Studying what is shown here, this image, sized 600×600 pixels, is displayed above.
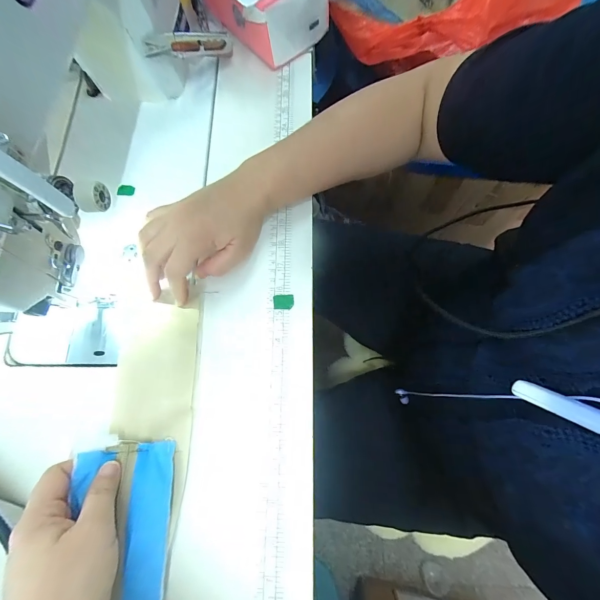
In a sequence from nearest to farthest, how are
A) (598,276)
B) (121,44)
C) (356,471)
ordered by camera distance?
1. (598,276)
2. (121,44)
3. (356,471)

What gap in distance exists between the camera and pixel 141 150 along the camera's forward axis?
1.244 ft

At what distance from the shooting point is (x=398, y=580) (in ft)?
2.73

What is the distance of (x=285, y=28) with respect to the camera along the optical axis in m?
0.34

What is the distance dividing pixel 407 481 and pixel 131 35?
596mm

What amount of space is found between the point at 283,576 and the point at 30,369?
29.1 cm

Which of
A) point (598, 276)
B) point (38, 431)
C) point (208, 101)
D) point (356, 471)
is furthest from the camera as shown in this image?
point (356, 471)

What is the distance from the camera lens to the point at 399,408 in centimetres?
40.2

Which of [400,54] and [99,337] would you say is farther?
[400,54]

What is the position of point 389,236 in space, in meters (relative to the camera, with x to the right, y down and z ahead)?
(0.146, -0.104, 0.481)

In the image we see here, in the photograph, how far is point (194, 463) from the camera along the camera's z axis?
0.798 ft

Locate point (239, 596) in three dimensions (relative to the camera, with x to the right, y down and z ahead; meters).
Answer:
(-0.046, 0.226, 0.223)

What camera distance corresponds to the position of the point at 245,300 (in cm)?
28.6

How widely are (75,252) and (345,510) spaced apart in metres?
0.44

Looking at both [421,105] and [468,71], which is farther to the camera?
[421,105]

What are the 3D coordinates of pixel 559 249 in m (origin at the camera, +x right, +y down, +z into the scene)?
(0.183, -0.036, 0.207)

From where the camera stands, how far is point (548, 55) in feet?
0.71

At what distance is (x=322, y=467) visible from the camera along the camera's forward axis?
417mm

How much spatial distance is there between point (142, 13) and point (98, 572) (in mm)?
466

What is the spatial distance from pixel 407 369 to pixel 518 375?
6.82 inches

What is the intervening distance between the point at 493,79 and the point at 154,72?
35.1cm

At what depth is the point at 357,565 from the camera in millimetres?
845

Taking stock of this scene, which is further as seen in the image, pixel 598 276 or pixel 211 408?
pixel 211 408
